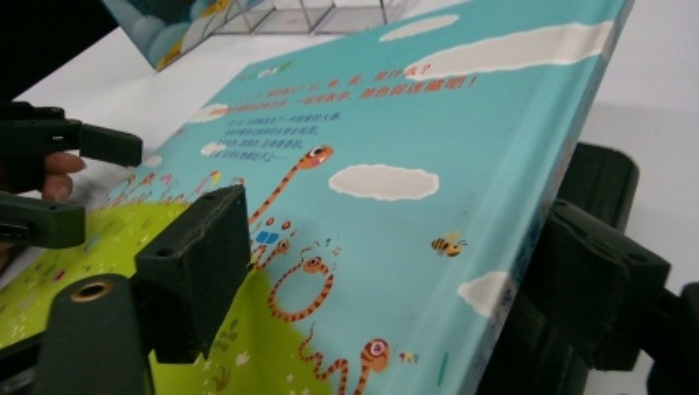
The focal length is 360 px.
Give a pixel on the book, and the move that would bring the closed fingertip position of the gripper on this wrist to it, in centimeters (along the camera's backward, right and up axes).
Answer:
(396, 106), offset (-1.7, 0.9, 4.2)

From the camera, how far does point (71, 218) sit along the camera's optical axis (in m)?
0.174

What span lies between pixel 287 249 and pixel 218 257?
0.075ft

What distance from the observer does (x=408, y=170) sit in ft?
0.320

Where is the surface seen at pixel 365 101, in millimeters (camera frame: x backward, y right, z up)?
(-148, 7, 40)

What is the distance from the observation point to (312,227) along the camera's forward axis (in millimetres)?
100

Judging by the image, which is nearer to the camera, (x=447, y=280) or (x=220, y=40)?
(x=447, y=280)

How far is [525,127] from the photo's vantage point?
88 millimetres

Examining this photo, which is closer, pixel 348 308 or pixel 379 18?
pixel 348 308

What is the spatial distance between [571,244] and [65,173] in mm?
302

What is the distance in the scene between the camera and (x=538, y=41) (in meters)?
0.111

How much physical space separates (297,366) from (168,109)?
0.315 meters

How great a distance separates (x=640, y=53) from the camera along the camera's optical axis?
21.6 cm

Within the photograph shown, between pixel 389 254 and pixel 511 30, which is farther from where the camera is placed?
pixel 511 30

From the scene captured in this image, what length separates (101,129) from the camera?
0.829ft

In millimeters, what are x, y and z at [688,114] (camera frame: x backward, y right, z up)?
(-182, 174, 43)

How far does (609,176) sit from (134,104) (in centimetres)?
38.6

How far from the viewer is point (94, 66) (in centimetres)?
44.2
